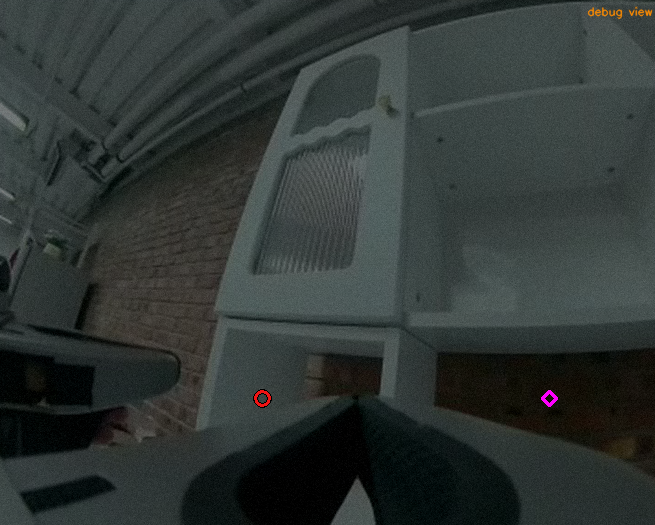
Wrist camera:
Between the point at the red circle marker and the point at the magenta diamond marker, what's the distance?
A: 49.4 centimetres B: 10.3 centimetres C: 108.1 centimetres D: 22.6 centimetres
A
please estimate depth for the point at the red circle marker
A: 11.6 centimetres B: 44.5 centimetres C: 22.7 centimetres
B
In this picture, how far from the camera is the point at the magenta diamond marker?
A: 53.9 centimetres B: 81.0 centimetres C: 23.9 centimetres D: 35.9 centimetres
D
